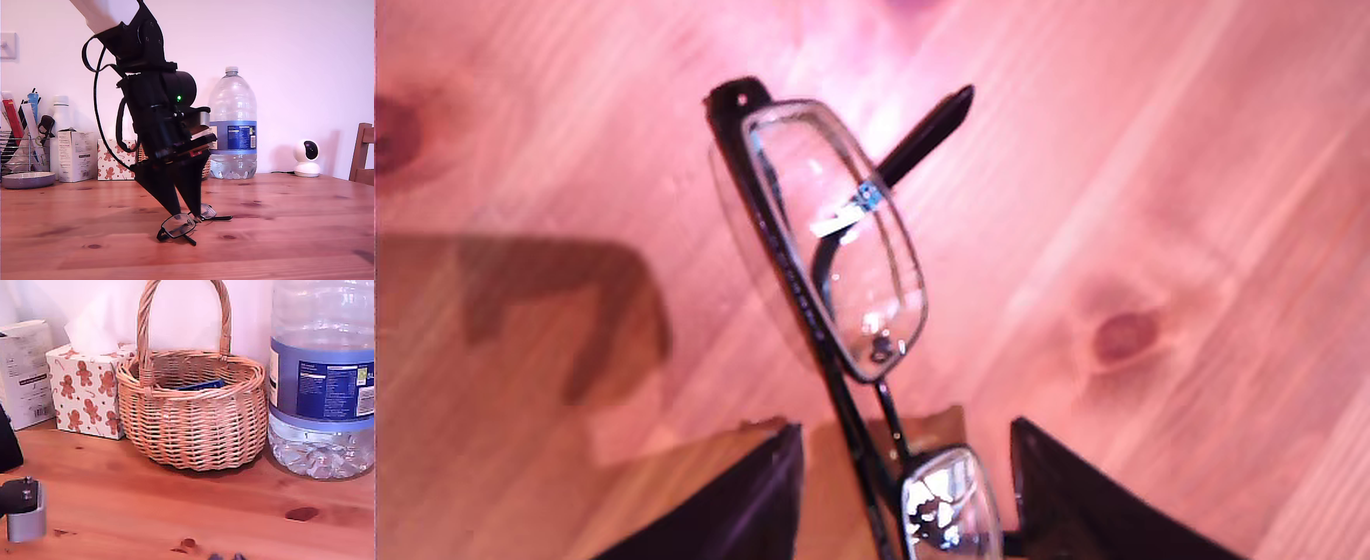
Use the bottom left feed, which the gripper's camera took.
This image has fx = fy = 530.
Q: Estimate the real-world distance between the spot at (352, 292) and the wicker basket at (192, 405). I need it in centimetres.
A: Looks like 22.3 cm.
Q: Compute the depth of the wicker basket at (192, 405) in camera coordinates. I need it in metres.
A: I'd say 0.648 m.
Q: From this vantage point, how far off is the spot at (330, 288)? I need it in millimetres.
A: The camera is 588 mm from the spot at (330, 288).
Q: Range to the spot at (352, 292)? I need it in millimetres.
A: That's 586 mm.
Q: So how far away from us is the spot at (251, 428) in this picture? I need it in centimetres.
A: Roughly 68.3 cm from the viewpoint.
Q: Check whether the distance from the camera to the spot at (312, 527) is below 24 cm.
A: No.
